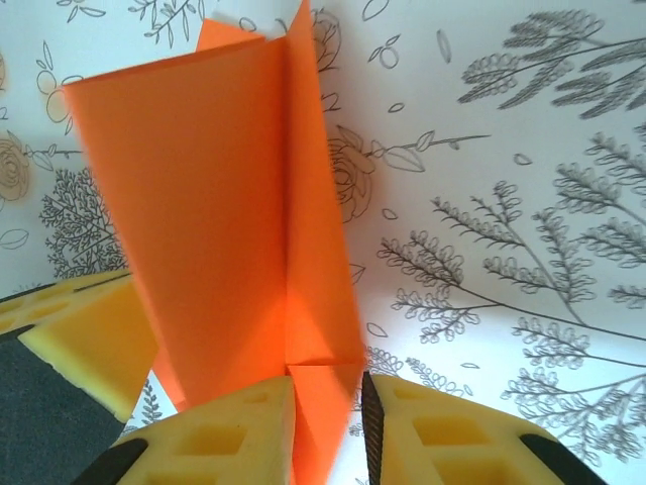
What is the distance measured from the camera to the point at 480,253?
0.11 metres

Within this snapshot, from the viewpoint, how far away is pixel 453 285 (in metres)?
0.11

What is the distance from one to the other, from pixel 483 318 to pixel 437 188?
0.04 m

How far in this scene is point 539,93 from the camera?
0.320ft

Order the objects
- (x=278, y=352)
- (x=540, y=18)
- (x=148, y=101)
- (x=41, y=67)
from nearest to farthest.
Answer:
(x=148, y=101) → (x=540, y=18) → (x=278, y=352) → (x=41, y=67)

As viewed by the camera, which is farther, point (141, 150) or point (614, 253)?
point (614, 253)

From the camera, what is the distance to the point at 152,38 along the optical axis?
131 millimetres

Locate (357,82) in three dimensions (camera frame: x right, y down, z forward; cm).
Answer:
(0.9, -4.5, 11.2)

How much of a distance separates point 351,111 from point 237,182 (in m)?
0.04

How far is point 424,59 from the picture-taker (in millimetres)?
105

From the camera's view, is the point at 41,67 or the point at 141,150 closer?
the point at 141,150

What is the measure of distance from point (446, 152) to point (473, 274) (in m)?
0.04

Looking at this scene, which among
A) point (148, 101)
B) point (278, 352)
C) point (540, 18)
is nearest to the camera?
point (148, 101)

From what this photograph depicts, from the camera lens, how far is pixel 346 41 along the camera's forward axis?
11.1 cm

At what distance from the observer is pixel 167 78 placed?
0.07 metres

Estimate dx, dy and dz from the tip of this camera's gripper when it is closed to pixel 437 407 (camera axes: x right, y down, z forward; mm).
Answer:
(19, -5, -22)

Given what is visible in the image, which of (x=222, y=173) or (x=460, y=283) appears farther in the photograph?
(x=460, y=283)

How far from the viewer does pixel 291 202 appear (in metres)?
0.11

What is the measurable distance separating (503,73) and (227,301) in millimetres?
90

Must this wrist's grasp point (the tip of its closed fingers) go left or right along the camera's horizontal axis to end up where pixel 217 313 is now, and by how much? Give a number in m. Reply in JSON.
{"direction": "left", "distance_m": 0.028}

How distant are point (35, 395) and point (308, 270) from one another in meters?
0.07

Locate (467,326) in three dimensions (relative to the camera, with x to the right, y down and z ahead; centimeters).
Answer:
(4.1, 2.5, 11.5)

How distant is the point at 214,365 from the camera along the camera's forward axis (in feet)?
0.33

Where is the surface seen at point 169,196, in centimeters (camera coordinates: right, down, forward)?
(-3.3, -1.0, 8.2)

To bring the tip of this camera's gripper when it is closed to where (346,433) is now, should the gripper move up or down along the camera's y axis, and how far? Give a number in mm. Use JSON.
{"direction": "down", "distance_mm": 31}

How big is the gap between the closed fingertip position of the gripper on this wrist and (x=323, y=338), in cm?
1.7

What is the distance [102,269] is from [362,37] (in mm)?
132
